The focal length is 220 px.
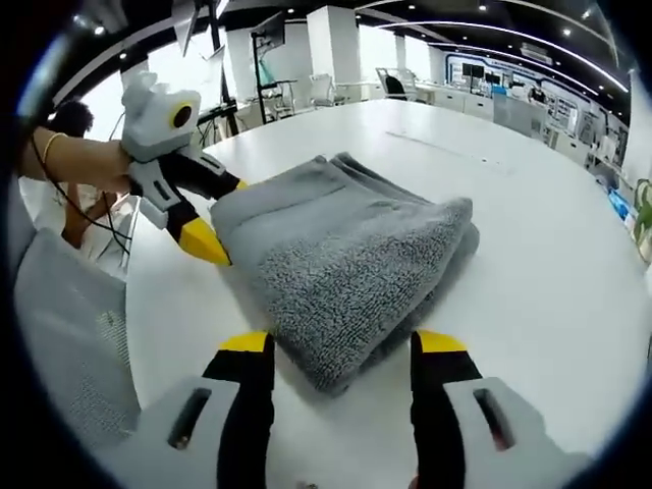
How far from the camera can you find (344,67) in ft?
11.021

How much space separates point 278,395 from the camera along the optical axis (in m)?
0.103

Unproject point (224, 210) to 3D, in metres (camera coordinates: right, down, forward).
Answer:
(-0.101, -0.025, 0.174)

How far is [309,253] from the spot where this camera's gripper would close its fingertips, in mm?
54

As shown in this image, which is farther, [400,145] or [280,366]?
[400,145]

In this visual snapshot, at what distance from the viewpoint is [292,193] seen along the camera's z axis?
19.5 centimetres

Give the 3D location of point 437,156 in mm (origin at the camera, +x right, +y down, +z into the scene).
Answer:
(178, -143, 331)

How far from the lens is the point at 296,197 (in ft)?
0.627

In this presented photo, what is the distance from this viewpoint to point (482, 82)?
337.8 cm

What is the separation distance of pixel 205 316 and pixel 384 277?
0.147 m

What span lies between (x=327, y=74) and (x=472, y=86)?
3981 mm

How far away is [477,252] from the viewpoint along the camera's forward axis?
0.170 meters

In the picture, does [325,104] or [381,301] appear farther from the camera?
[325,104]

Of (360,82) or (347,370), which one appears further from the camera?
(360,82)

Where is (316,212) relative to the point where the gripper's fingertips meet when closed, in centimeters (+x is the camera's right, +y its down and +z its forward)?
(-2.7, -7.5, 4.2)

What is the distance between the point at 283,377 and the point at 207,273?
0.128m

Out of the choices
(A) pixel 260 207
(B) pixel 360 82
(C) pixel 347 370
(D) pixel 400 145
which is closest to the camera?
(C) pixel 347 370

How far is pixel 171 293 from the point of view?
0.164 metres

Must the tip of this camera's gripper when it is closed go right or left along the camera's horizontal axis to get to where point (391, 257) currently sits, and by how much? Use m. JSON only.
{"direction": "right", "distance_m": 0.019}

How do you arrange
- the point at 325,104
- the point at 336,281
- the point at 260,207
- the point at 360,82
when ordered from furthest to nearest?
the point at 360,82 → the point at 325,104 → the point at 260,207 → the point at 336,281

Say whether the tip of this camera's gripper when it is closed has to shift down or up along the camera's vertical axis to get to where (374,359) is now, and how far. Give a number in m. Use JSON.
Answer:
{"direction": "down", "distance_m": 0.020}

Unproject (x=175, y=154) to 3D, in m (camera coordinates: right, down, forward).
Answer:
(-0.163, -0.085, 0.161)

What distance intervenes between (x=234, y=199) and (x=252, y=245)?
6.7cm

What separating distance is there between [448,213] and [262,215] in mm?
144

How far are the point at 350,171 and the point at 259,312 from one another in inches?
6.27

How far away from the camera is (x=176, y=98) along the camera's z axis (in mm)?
115

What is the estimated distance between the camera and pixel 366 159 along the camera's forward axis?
32.9 centimetres
